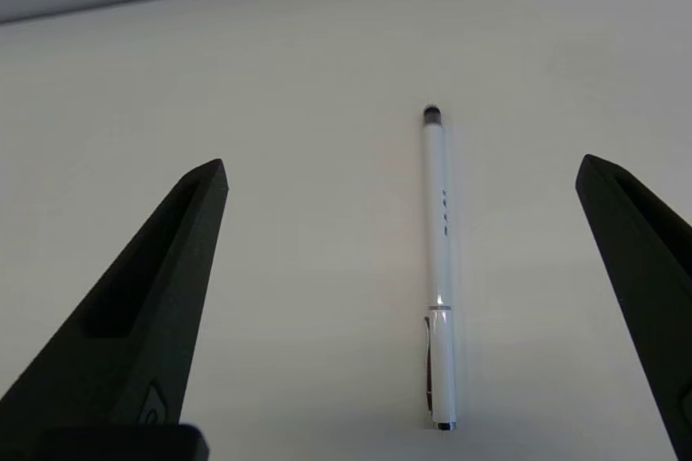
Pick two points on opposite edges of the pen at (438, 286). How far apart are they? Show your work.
Physical size ≈ 14.3 cm
Opposite edges: (435, 106), (442, 430)
Size in the image = √((442 − 435)² + (430 − 106)²) = 324 px
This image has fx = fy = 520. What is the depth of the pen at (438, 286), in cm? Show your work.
Distance = focal length × physical size ÷ size in the image = 520 × 14.3 ÷ 324 = 23.0 cm
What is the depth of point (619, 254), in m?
0.104
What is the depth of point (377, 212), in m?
0.242
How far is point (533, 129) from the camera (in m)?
0.238
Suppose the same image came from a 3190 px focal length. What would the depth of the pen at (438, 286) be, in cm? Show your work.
Distance = focal length × physical size ÷ size in the image = 3190 × 14.3 ÷ 324 = 140.8 cm
